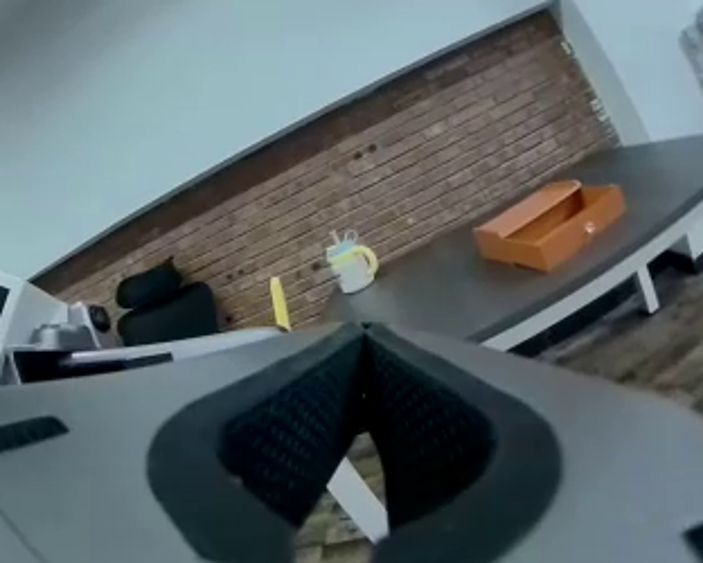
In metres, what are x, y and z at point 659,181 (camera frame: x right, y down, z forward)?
(0.676, -0.166, 0.570)

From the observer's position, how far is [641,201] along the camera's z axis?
55.8cm

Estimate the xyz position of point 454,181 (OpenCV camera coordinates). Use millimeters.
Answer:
(442, -412, 1374)

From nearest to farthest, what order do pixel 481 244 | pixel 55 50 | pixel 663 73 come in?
pixel 481 244, pixel 663 73, pixel 55 50

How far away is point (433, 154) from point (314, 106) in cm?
55.1

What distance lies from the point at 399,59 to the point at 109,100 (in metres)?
1.449

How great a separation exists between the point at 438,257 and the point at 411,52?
0.832m

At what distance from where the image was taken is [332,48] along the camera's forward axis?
115.3cm

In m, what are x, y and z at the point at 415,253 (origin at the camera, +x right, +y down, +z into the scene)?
(0.234, -0.097, 1.244)

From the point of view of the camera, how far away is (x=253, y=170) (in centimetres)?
146.4

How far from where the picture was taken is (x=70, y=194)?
1498 millimetres

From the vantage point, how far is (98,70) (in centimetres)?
129.3

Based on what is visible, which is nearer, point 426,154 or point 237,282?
point 426,154

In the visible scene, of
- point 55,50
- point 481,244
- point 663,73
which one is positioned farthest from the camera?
point 55,50

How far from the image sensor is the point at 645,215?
0.511m

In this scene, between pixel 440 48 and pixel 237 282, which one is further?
pixel 237 282

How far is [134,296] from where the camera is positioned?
147.0cm

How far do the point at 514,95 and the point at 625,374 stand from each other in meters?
1.217

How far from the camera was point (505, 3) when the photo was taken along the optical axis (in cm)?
101.4

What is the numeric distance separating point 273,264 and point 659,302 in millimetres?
1735

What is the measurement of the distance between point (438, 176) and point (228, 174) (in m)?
0.961

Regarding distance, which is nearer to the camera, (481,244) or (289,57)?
(481,244)

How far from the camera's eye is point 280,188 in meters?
1.472
